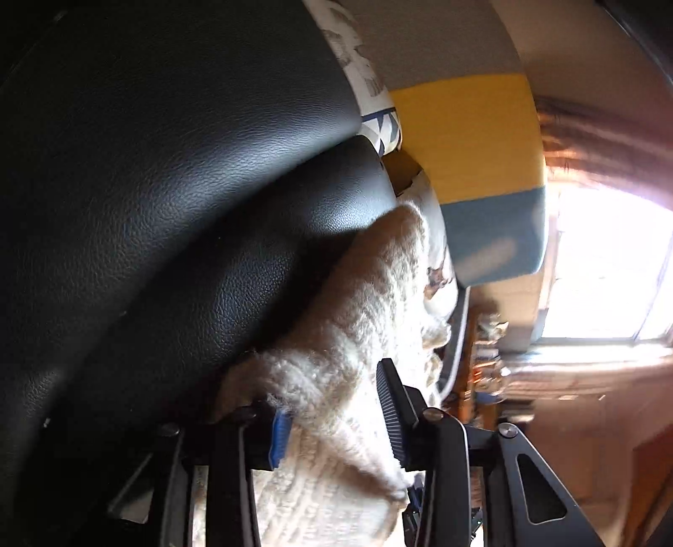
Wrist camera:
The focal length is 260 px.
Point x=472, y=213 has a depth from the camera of 64.3 centimeters.
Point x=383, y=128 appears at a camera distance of 44.8 centimeters.
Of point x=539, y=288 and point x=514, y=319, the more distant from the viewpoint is point x=514, y=319.
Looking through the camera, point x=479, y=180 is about 56.9 centimeters away.
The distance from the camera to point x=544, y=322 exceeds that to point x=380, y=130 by 65.7 centimeters.
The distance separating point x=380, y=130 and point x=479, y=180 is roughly 32.5 centimeters.
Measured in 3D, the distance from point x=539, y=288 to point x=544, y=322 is 30.1 centimeters.
